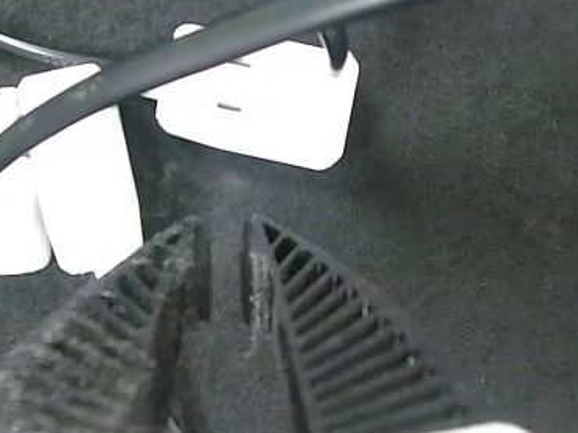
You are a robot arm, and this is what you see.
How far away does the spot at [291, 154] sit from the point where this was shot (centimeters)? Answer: 17.4 centimeters
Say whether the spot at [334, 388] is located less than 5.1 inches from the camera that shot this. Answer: yes
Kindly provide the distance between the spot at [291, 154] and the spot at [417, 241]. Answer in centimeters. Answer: 4.5 centimeters
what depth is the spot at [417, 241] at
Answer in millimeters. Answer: 194 millimeters
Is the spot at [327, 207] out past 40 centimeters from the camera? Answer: no
